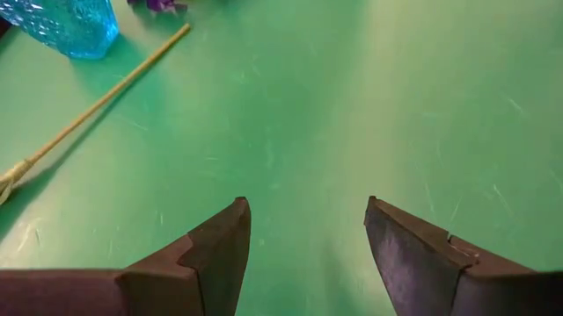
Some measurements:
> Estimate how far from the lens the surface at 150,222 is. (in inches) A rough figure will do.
The camera is 7 in from the surface at 150,222.
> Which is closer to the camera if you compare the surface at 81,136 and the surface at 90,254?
I'd say the surface at 90,254.
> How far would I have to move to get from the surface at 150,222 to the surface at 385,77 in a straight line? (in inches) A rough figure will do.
Straight line: 8 in.
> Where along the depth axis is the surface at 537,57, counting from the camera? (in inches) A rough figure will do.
Roughly 9 in.
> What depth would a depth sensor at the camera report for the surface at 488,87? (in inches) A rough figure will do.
About 8 in.
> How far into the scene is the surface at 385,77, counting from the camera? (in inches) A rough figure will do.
Close to 9 in.
